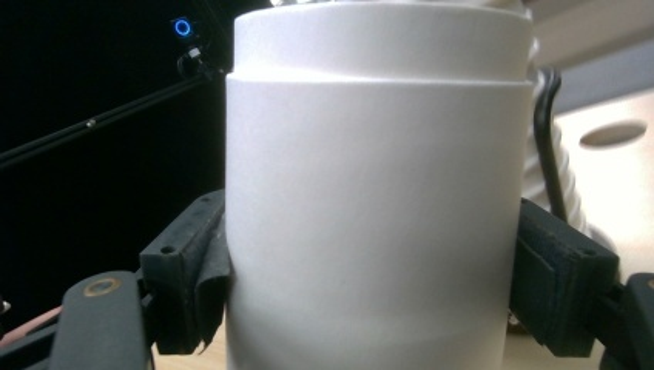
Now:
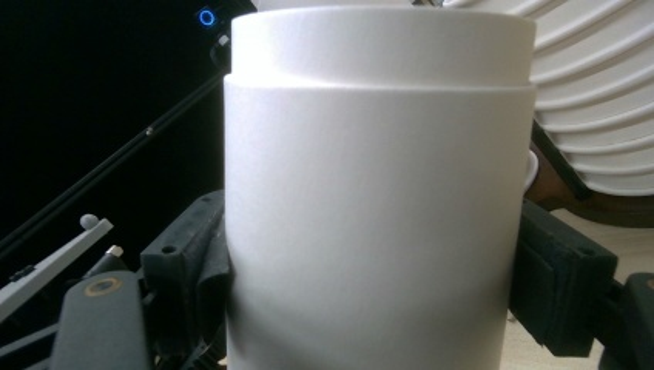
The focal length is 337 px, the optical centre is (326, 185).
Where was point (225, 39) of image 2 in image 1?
[197, 51]
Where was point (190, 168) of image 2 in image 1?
[127, 171]
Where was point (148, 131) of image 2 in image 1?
[90, 123]
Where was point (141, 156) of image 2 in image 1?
[74, 147]
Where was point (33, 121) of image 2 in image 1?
out of view
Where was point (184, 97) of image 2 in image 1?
[139, 98]
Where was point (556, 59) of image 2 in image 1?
hidden
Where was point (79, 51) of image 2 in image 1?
[32, 24]
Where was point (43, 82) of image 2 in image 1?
out of view
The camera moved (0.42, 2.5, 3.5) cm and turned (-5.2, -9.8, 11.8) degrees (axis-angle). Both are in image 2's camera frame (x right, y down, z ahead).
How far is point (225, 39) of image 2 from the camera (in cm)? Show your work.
In image 1: (197, 51)
Lens distortion: small
With the camera's turn undone = (197, 51) rotated by (5.2, 9.8, -11.8) degrees = (229, 46)
Disparity in y = 46 - 39 = 7 px, too small to triangulate
Depth by eye ≈ 145.7 cm
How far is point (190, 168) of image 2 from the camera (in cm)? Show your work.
In image 1: (127, 171)
Lens distortion: small
With the camera's turn undone = (127, 171) rotated by (5.2, 9.8, -11.8) degrees = (196, 175)
Disparity in y = 175 - 168 = 7 px, too small to triangulate
Depth by eye ≈ 132.8 cm
